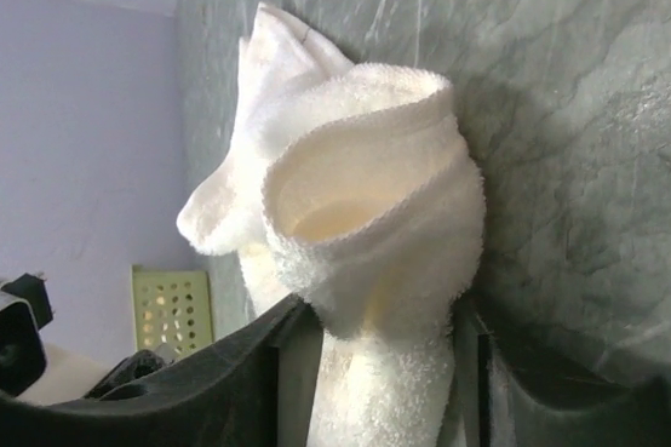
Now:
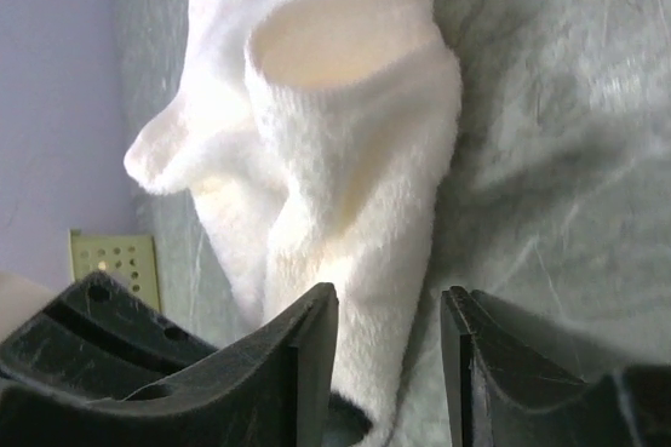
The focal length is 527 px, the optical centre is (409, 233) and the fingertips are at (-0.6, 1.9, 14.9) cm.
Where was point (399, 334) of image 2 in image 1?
[425, 440]
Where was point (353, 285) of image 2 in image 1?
[373, 394]
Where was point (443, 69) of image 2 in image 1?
[461, 194]
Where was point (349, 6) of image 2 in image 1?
[365, 136]
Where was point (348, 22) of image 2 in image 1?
[363, 149]
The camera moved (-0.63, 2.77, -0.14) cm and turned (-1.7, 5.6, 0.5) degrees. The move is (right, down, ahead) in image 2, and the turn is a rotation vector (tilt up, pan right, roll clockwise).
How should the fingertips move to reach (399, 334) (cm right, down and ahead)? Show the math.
Match in image 1: (425, 440)
Lens distortion: small
Corrected for the turn = (425, 440) rotated by (1.7, -5.6, -0.5) degrees = (375, 423)
Parallax in y = 423 - 334 = 89 px
Pixels from centre = 423 - 233 = 190 px
Depth = (focal length · move down - pixels from centre · move ahead) / parallax = (527 · 2.77 - 190 · (-0.14)) / 89 = (1459.79 - (-26.6)) / 89 = 1486.39 / 89 = 16.7 cm
Right of the camera = (x - centre x) · depth / focal length = (399 - 409) · 16.7 / 527 = -0.3 cm
Down from the camera = (y - centre y) · depth / focal length = (334 - 233) · 16.7 / 527 = 3.2 cm
From the fingertips = (right, down, depth) - fingertips = (-0.3, 3.2, 16.7) - (-0.6, 1.9, 14.9) = (0.3, 1.3, 1.8) cm
Between the fingers? no
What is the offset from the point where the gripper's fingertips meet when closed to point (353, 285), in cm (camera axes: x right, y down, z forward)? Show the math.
Match in image 1: (373, 394)
Lens distortion: small
Corrected for the turn = (373, 394) rotated by (1.7, -5.6, -0.5) degrees = (323, 379)
Parallax in y = 379 - 285 = 94 px
Pixels from centre = 379 - 233 = 146 px
Depth = (focal length · move down - pixels from centre · move ahead) / parallax = (527 · 2.77 - 146 · (-0.14)) / 94 = (1459.79 - (-20.44)) / 94 = 1480.23 / 94 = 15.7 cm
Right of the camera = (x - centre x) · depth / focal length = (353 - 409) · 15.7 / 527 = -1.7 cm
Down from the camera = (y - centre y) · depth / focal length = (285 - 233) · 15.7 / 527 = 1.5 cm
From the fingertips = (right, down, depth) - fingertips = (-1.7, 1.5, 15.7) - (-0.6, 1.9, 14.9) = (-1.1, -0.4, 0.8) cm
Between the fingers? maybe
